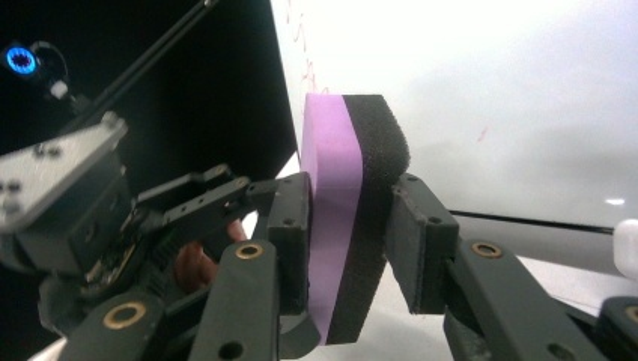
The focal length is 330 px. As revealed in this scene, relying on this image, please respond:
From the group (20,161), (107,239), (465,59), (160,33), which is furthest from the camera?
(160,33)

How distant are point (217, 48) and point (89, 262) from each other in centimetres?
92.7

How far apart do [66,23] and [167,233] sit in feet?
3.636

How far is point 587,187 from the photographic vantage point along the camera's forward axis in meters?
0.138

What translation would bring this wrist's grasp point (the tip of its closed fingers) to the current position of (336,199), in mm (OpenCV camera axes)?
(-4, -1, -19)

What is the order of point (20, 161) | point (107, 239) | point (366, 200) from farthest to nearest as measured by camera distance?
point (107, 239)
point (20, 161)
point (366, 200)

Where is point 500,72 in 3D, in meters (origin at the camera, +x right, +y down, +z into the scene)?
(0.090, -0.053, 0.161)

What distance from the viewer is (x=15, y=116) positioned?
0.899 meters

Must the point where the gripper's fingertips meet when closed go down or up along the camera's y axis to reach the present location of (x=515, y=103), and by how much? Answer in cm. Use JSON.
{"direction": "up", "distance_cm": 4.4}

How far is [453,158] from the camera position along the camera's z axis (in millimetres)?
193

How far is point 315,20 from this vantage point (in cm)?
28.7

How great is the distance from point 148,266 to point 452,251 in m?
0.138

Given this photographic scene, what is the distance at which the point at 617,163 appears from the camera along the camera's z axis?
0.128 m

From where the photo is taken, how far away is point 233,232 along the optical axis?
19.2cm

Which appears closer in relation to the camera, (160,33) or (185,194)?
(185,194)

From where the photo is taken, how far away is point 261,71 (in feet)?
3.171

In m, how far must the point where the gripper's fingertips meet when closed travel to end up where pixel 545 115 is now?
0.106

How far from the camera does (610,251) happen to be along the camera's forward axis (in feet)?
0.504

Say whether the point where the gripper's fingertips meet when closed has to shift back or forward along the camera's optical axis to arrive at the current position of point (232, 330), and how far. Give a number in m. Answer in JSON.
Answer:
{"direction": "back", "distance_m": 0.062}

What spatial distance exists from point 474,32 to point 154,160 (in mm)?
911

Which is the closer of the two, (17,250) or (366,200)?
(366,200)

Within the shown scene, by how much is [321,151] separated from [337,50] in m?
0.207

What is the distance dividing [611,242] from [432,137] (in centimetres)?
10.2

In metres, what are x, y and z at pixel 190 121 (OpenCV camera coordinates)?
(-0.365, -0.168, 0.931)

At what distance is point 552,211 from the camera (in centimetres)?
15.2

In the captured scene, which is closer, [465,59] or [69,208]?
[69,208]

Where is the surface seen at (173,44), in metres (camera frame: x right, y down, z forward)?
(-0.410, -0.385, 0.923)
